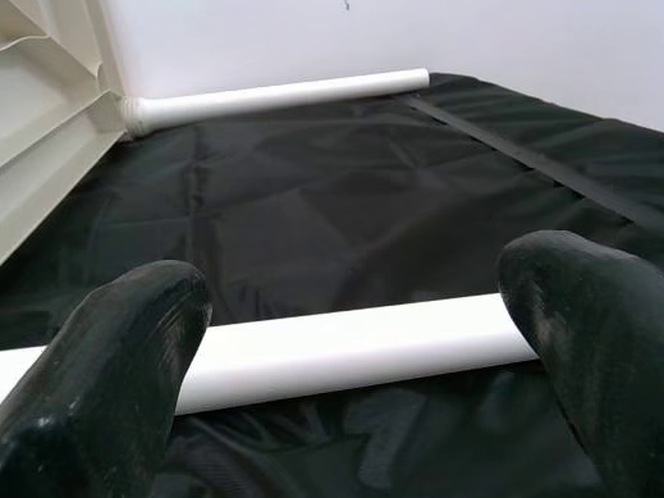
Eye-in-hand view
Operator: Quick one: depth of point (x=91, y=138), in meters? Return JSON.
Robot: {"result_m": 0.516}
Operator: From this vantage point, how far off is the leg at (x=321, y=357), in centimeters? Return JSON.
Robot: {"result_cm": 19.4}
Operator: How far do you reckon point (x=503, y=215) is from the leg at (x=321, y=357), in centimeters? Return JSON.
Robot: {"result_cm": 16.3}
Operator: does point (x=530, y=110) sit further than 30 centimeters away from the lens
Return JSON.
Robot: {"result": true}
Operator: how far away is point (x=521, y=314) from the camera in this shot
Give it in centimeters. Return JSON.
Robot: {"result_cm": 9.8}
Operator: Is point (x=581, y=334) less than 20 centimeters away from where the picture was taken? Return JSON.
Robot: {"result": true}
